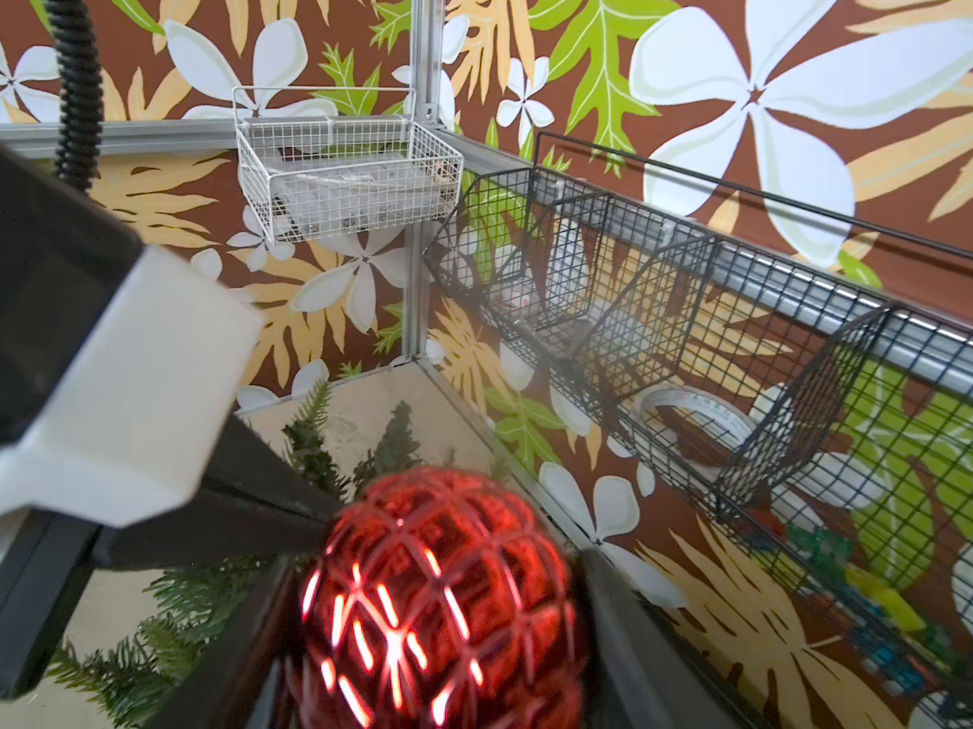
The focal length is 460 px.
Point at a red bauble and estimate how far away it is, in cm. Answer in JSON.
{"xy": [444, 637], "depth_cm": 6.5}
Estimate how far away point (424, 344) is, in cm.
92.3
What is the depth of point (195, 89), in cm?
56.0
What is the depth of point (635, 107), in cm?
42.4
